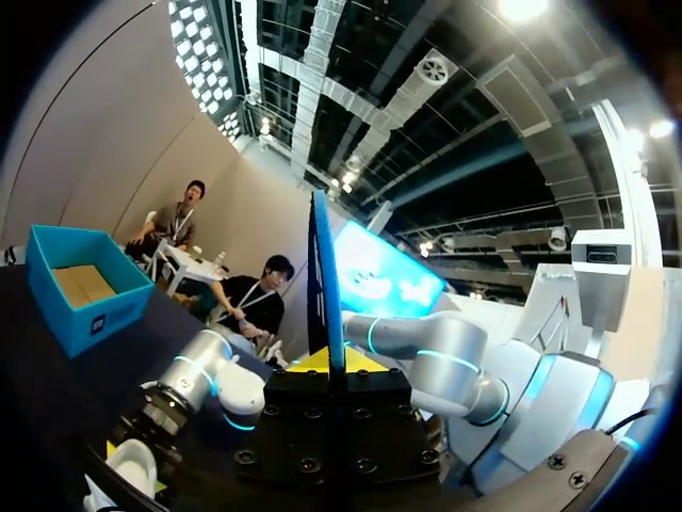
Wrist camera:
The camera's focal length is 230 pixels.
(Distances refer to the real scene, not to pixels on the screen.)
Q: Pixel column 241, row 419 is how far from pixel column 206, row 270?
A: 1.69 m
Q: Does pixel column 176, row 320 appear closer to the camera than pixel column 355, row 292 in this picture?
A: yes
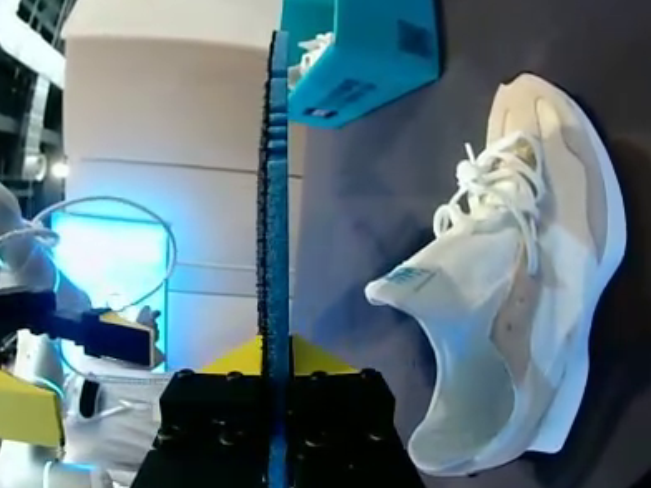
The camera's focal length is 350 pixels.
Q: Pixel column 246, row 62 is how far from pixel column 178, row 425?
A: 1.74 m
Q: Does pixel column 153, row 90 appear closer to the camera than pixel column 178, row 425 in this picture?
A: no
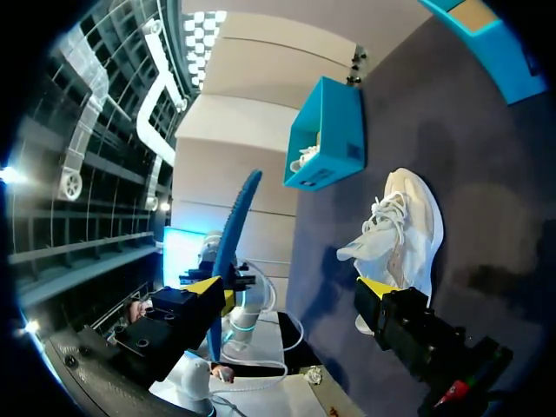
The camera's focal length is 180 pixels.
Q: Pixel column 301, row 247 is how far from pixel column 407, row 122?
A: 0.69 m
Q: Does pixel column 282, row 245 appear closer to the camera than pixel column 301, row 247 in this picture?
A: no
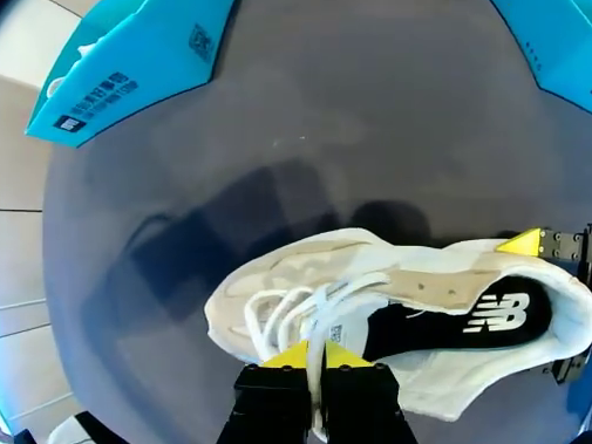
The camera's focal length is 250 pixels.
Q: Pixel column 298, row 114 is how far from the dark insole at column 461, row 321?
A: 0.23 m
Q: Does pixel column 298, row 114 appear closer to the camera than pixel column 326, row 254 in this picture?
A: no
